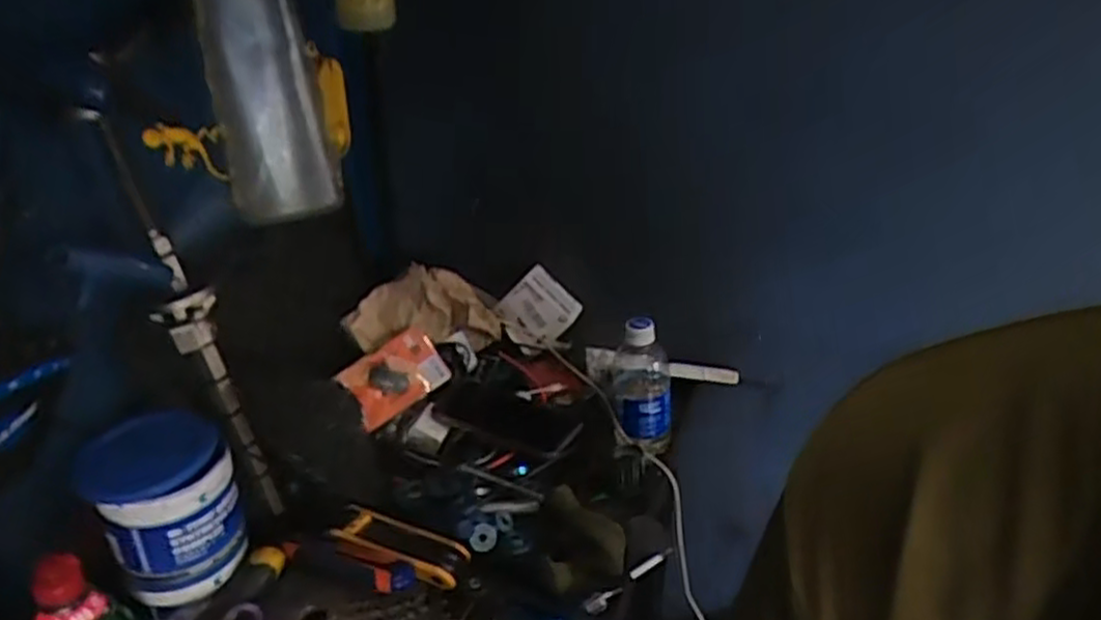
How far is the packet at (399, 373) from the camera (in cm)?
86.8
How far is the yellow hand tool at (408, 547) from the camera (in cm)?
67.6
